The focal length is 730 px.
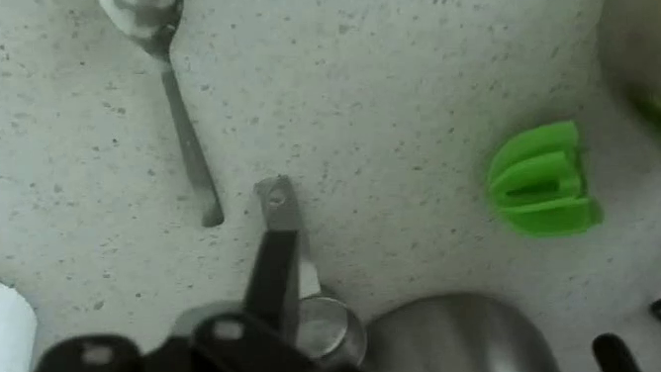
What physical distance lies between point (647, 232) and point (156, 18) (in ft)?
1.10

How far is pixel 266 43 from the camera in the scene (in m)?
0.32

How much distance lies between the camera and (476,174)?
1.285ft

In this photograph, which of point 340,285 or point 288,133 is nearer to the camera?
point 288,133

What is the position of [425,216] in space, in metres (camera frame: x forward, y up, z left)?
(0.403, -0.017, -0.053)

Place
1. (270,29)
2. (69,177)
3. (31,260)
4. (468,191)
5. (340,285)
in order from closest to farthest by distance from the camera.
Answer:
(270,29)
(69,177)
(31,260)
(468,191)
(340,285)

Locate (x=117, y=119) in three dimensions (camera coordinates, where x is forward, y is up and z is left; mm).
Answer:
(323, 30, 94)

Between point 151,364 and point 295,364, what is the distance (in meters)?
0.03

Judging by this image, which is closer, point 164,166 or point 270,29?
point 270,29

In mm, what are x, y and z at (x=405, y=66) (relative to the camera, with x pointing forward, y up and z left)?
(338, 56, -35)

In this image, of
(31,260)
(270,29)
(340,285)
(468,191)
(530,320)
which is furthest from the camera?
(530,320)

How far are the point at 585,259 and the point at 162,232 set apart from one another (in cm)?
26.4

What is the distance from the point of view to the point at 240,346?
110mm

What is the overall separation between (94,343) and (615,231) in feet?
1.32

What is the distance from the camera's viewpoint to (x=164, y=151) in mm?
339

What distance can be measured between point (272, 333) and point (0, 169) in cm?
25.6

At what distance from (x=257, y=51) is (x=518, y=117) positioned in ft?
0.47

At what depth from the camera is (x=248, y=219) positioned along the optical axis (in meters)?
0.38

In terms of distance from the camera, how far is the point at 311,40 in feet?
1.05

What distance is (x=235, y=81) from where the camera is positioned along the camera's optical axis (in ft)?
1.06

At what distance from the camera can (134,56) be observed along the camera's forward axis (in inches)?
12.06

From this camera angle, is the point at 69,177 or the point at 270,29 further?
the point at 69,177

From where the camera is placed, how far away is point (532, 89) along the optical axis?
36.4 centimetres
